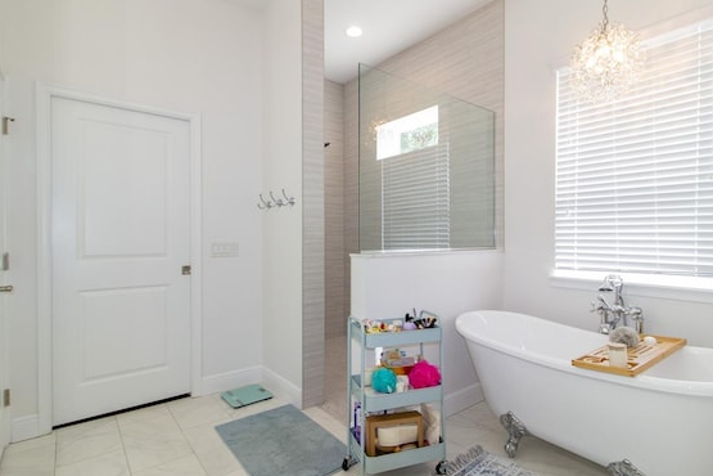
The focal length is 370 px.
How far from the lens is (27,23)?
6.94 ft

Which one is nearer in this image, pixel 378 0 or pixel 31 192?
pixel 31 192

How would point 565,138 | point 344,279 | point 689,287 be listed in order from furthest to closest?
1. point 344,279
2. point 565,138
3. point 689,287

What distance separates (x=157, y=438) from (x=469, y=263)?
2270 mm

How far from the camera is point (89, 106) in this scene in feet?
7.65

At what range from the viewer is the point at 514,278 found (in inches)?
112

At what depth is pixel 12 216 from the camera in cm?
206

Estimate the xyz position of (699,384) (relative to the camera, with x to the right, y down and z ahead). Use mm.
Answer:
(1246, 531, 1350)

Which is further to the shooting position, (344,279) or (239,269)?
(344,279)

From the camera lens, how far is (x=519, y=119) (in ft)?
9.23

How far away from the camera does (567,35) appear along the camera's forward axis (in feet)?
8.33

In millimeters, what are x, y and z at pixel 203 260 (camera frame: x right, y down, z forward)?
(-1146, 169, 2737)

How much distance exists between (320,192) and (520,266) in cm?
161

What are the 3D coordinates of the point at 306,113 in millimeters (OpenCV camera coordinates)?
(-346, -849, 2529)

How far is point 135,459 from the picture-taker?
1.92 meters

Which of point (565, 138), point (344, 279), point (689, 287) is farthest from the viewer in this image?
point (344, 279)

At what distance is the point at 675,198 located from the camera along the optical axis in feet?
6.94

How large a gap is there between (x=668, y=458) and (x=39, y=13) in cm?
384

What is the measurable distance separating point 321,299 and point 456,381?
1.09 m

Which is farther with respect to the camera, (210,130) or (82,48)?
(210,130)

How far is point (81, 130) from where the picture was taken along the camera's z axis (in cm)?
231

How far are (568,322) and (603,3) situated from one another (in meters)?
2.07

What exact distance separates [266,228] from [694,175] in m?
2.74
